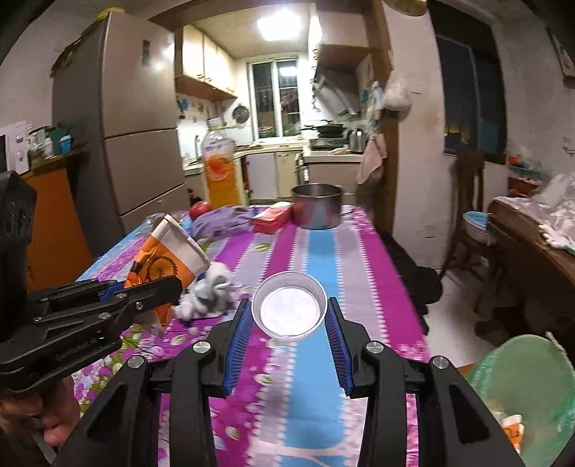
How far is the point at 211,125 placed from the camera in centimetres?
53.7

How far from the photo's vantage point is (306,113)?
316.5cm

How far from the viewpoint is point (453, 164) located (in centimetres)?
121.6

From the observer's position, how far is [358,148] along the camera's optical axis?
1.655m

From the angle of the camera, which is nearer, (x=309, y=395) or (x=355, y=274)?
(x=309, y=395)

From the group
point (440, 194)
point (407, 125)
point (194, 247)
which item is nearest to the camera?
point (194, 247)

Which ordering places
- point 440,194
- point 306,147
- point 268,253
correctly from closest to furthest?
point 268,253
point 440,194
point 306,147

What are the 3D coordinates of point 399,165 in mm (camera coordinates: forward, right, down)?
(1264, 697, -434)

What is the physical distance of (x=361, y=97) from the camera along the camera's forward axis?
5.881ft

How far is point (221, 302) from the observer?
0.310m

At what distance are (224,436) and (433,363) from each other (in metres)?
0.215

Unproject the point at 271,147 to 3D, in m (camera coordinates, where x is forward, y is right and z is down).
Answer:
(3.075, -0.221, -1.219)

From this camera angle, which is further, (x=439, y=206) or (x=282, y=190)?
(x=282, y=190)

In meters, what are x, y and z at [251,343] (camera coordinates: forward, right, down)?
(0.272, -0.047, 0.143)

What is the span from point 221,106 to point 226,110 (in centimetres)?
11.4

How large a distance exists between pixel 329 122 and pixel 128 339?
2495 mm

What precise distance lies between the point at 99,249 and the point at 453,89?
7.850 feet

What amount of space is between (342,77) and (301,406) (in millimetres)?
2433

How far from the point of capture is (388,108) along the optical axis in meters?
1.107

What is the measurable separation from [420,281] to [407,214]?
45.7cm

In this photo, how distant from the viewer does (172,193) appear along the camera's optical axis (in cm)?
115.4

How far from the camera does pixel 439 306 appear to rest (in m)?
1.175

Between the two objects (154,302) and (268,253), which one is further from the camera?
(268,253)
